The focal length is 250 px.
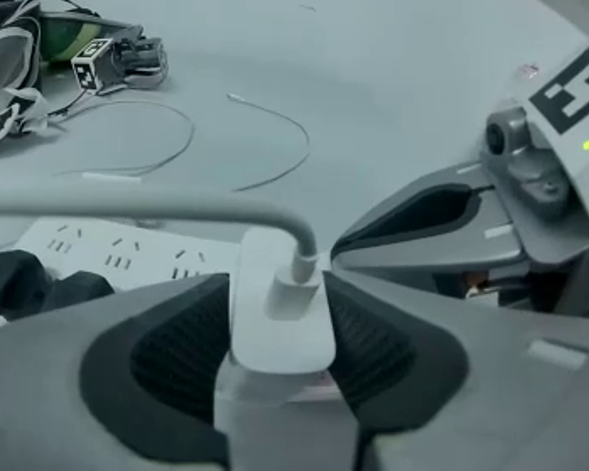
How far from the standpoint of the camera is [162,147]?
27.8 cm

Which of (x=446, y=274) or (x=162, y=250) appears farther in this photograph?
(x=162, y=250)

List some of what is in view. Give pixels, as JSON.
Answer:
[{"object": "clamped charger", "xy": [277, 299]}]

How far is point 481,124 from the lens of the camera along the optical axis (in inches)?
35.16

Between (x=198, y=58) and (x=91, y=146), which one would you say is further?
(x=198, y=58)

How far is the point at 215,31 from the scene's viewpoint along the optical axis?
73.7 cm

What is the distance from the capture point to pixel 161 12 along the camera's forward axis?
2.253 ft

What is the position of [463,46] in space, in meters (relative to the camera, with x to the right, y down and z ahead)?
(0.661, -0.646, 0.682)

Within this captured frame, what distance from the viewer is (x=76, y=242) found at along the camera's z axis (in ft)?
0.444

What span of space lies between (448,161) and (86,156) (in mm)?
1265

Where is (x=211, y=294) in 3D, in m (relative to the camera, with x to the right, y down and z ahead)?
(-0.032, 0.025, 0.102)

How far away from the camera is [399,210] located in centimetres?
16.1

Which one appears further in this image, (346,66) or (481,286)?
(346,66)

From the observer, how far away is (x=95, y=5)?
0.650 meters

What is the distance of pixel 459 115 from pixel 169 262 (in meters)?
1.167

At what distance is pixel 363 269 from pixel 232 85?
543 millimetres

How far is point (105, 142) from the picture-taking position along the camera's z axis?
0.254 meters

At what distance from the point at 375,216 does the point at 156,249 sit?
0.469ft
